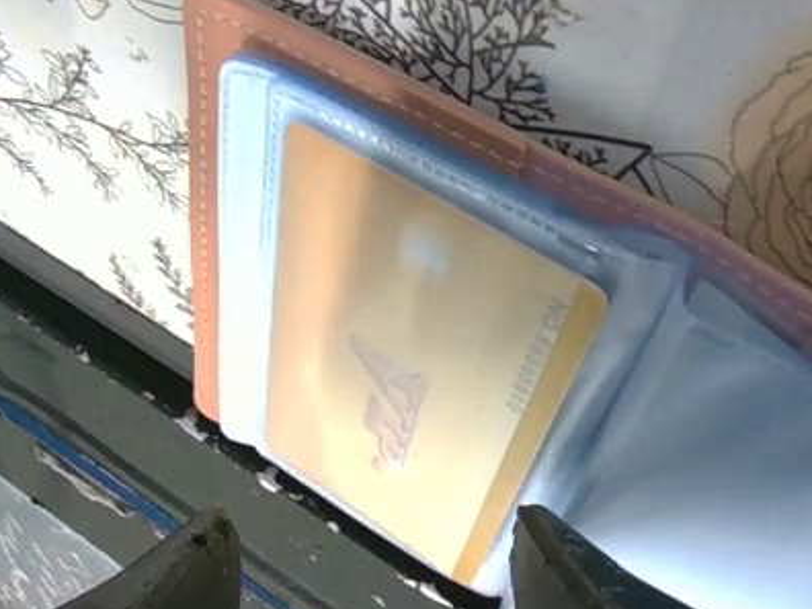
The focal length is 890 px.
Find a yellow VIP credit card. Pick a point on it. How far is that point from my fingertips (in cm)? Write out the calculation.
Where the fingertips would meet: pixel (374, 523), depth ≈ 14.9 cm
Yellow VIP credit card: pixel (433, 322), depth ≈ 13.9 cm
Forward = object depth - fingertip depth = 13.9 - 14.9 = -1.0 cm
Right of the fingertips ≈ 0.9 cm
Down from the fingertips ≈ -3.3 cm
Straight-line distance = √(forward² + right² + down²) = √((-1.0)² + 0.9² + (-3.3)²) = 3.6 cm
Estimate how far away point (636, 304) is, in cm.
11.5
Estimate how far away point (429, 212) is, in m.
0.126
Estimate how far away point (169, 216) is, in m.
0.180
